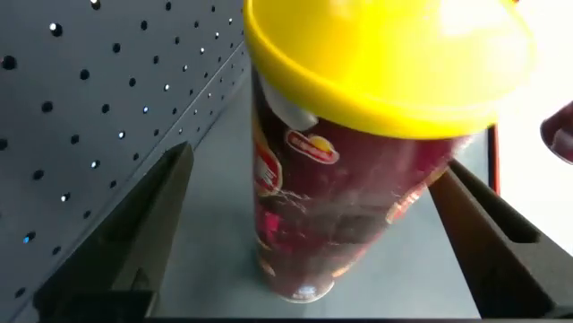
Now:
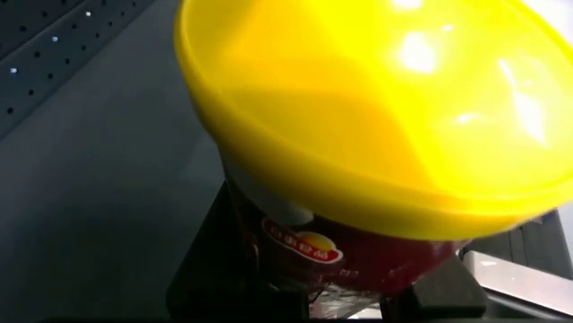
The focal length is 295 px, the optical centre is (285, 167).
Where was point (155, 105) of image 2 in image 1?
hidden
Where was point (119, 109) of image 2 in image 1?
hidden
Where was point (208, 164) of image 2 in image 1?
hidden
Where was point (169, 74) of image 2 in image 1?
hidden
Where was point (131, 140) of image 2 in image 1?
hidden
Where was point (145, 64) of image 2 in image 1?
hidden
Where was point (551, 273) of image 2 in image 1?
out of view
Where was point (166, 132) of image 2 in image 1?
hidden
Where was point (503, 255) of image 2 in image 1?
out of view
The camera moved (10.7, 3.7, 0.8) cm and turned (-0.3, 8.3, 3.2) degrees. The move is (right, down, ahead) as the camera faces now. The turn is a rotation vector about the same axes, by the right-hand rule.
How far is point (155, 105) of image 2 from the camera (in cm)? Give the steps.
Match in image 1: hidden, so can't triangulate
Estimated depth ≈ 30.7 cm
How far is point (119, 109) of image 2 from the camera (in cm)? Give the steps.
Match in image 1: hidden, so can't triangulate
Estimated depth ≈ 29.7 cm
